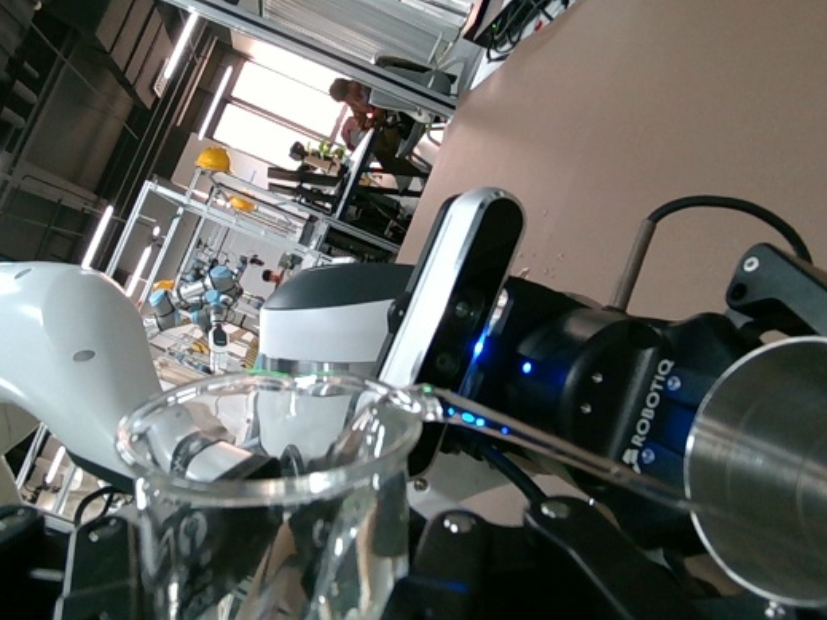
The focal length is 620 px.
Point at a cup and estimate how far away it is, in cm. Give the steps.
Pixel: (274, 517)
Edge pixels: (136, 498), (406, 494)
Apparent size = √((406 − 136)² + (498 − 494)²) = 270 px
Physical size ≈ 4.8 cm
Distance from the camera = focal length × physical size / apparent size = 620 × 4.8 / 270 = 11.0 cm
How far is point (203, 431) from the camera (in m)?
0.14
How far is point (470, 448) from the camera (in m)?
0.23
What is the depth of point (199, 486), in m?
0.10
